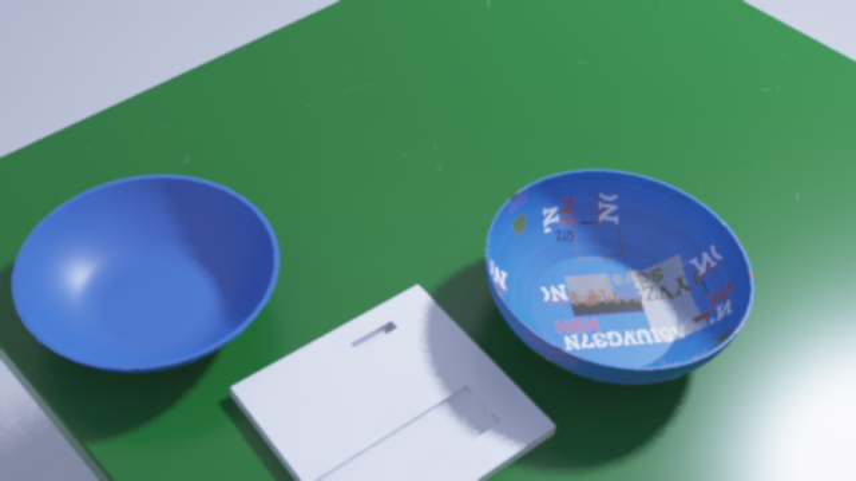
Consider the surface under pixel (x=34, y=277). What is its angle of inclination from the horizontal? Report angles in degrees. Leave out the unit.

57

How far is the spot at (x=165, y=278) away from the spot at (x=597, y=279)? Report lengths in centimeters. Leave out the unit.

31

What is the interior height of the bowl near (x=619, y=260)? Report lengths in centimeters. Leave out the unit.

5

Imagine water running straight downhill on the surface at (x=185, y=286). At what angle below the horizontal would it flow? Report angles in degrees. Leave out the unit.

0

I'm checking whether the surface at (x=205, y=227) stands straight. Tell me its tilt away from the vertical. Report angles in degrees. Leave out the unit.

46

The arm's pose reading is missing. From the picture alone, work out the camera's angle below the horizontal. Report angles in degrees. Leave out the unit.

47

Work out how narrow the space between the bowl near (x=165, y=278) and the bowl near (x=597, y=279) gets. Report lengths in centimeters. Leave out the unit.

14

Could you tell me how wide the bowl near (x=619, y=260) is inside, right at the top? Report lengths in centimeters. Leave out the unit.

18

